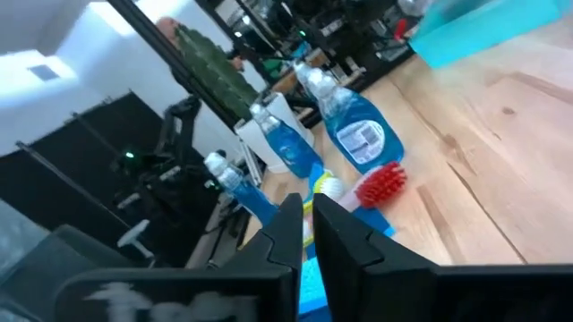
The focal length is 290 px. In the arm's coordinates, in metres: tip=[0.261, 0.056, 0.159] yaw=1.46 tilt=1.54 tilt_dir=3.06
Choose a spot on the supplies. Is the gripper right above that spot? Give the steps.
Supplies: at (354, 134)
Spot straight below the gripper: below the image
Offset right in the image ≈ 0.018 m
Offset up in the image ≈ 0.271 m
Image right, in the arm's axes = (cos(yaw), sin(yaw)) = (cos(1.46), sin(1.46)) = (0.111, 0.994)
Image up, in the arm's axes = (-sin(yaw), cos(yaw)) = (-0.994, 0.111)
Move = offset right × image right + offset up × image up = 0.018 × (0.111, 0.994) + 0.271 × (-0.994, 0.111) = (-0.267, 0.048) m
Target = tip + move = (0.261, 0.056) + (-0.267, 0.048) = (-0.006, 0.104) m
Length of the move = √((-0.267)² + 0.048²) = 0.271 m
Lined up (within 0.02 m)? 0.271 ≥ 0.02, so no
